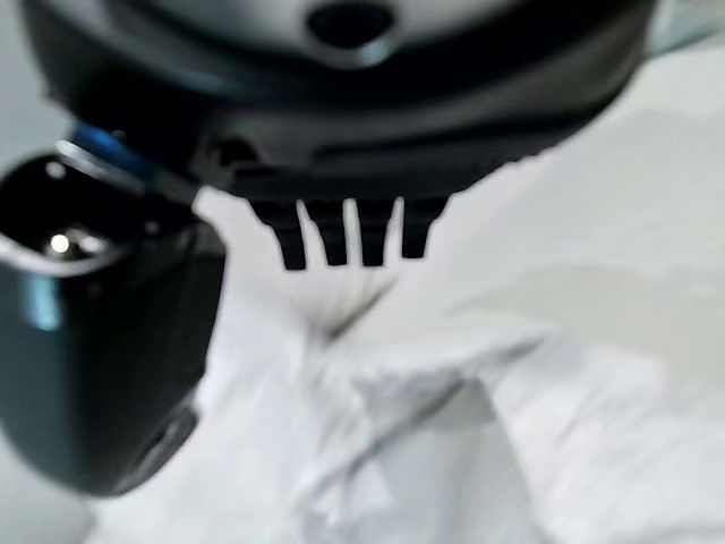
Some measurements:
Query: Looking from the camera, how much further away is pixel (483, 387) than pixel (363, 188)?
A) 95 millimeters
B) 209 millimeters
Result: B
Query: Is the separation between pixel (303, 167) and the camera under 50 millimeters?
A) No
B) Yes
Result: A
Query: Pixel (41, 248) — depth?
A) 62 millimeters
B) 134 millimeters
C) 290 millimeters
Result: A
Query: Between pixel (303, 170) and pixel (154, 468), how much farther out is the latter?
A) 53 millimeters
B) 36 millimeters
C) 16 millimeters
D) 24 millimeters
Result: A
